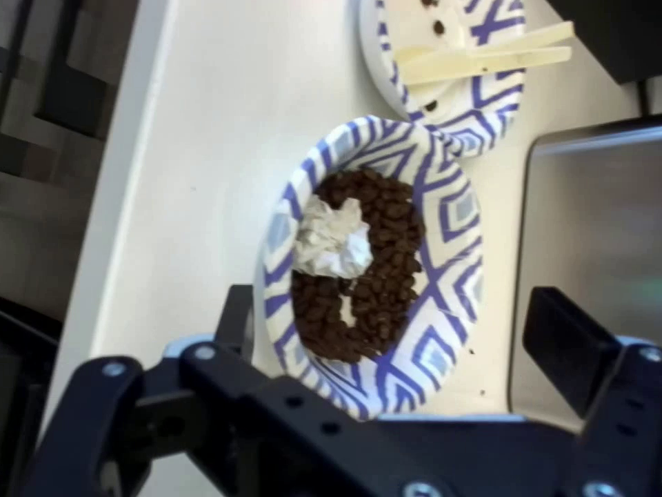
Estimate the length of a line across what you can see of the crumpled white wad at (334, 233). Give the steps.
Real size ≈ 3.4 cm
Endpoints: (330, 276), (337, 209)
Size in the image = √((337 - 330)² + (276 - 209)²) = 67 px
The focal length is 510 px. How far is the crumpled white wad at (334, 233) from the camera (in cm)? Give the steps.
Depth = focal length × real size / size in the image = 510 × 3.4 / 67 = 25.9 cm
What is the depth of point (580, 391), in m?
0.13
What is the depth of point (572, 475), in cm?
7.1
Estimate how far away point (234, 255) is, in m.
0.23
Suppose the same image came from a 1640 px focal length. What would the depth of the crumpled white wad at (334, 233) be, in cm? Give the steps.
Depth = focal length × real size / size in the image = 1640 × 3.4 / 67 = 83.2 cm
